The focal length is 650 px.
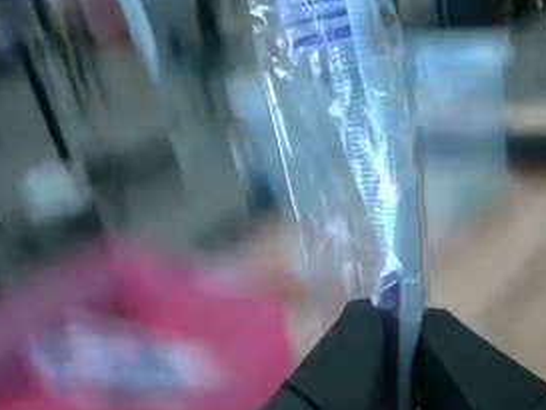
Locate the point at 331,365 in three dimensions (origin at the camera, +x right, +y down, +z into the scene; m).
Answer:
(0.007, 0.020, 0.081)

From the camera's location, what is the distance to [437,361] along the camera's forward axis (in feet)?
0.277

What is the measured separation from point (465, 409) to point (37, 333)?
22.15 inches

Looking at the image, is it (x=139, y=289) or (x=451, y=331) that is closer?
(x=451, y=331)

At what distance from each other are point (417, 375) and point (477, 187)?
1.818 ft

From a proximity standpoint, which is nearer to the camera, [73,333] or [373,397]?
[373,397]

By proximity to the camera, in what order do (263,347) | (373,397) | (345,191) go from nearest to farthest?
(373,397)
(345,191)
(263,347)

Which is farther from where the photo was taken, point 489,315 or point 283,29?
point 489,315

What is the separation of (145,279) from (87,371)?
0.101m

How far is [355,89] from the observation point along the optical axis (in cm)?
11.1

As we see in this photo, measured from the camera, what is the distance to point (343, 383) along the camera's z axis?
76 mm

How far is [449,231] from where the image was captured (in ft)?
1.978

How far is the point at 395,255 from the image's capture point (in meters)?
0.106

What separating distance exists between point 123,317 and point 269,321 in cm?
22.3

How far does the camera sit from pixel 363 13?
112 millimetres

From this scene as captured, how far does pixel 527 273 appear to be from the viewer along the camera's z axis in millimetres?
507

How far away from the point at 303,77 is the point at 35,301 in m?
0.522

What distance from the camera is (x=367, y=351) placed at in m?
0.086

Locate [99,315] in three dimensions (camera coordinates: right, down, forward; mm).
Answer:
(-159, 102, 615)

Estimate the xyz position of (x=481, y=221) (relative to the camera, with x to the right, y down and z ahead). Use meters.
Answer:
(0.199, 0.015, 0.603)

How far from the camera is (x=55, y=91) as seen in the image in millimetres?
3263

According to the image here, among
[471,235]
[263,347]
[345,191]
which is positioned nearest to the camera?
[345,191]
